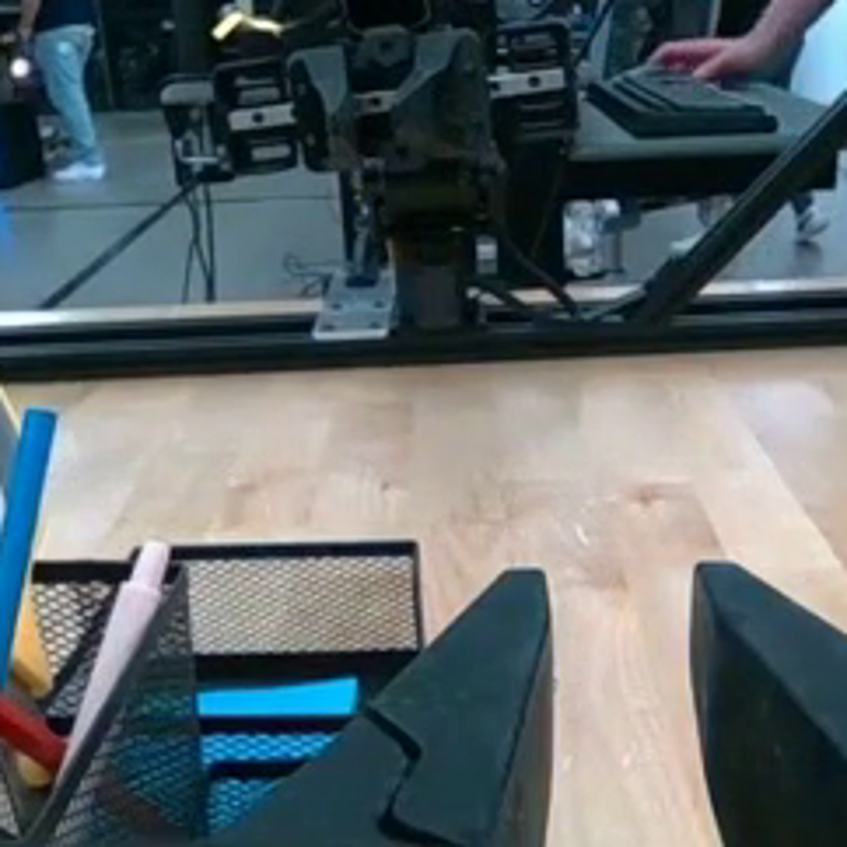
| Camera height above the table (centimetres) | 24.8 |
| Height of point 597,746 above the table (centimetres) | 0.0 |
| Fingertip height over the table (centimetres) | 18.9 |
